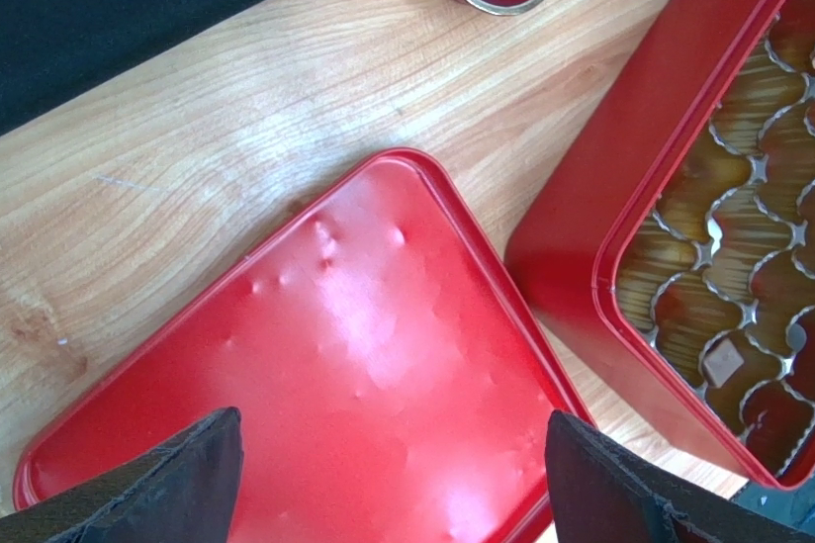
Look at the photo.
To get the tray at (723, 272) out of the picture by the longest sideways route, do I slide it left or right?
left
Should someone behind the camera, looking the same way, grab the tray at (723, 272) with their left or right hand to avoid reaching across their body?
right
